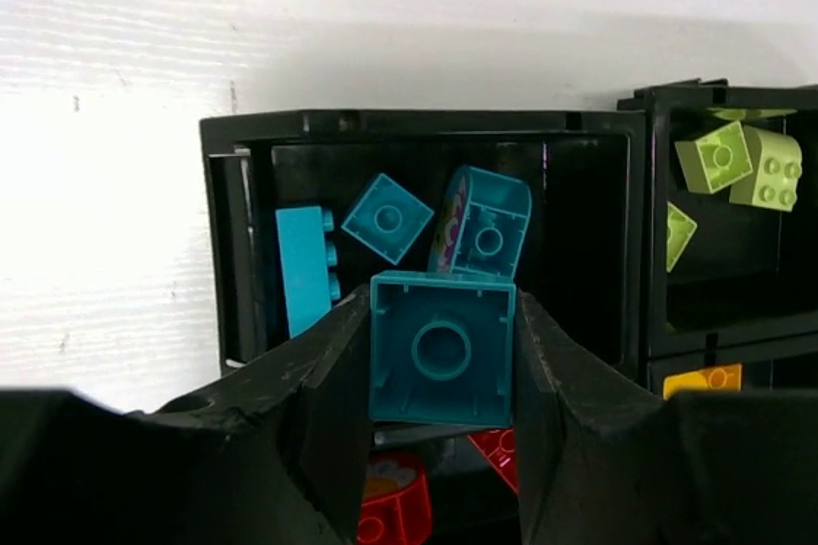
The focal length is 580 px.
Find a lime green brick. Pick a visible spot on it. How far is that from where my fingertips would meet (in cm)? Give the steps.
Where the fingertips would meet: pixel (443, 300), depth ≈ 14.9 cm
Lime green brick: pixel (715, 159), depth ≈ 31.7 cm
Ahead = object depth - fingertip depth = 31.7 - 14.9 = 16.8 cm
Right of the fingertips ≈ 14.4 cm
Down from the fingertips ≈ -6.0 cm
Distance = √(ahead² + right² + down²) = √(16.8² + 14.4² + (-6.0)²) = 22.9 cm
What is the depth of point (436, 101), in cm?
29.1
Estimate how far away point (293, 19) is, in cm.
26.5
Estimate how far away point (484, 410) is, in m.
0.127
